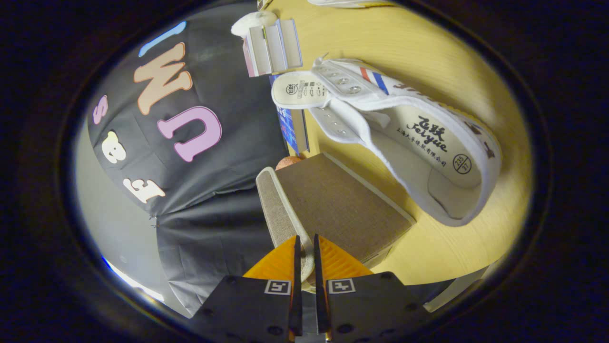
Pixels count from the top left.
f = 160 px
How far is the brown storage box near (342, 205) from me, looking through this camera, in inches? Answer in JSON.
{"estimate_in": 8.2}
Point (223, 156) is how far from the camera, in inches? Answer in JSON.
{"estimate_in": 30.7}
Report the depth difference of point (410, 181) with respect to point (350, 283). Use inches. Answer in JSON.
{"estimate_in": 1.1}
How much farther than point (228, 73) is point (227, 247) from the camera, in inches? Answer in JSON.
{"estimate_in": 7.0}
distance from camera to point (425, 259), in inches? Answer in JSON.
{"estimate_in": 6.1}
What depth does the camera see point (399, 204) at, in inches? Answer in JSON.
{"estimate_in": 7.6}
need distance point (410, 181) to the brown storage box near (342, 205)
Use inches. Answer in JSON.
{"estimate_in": 5.0}
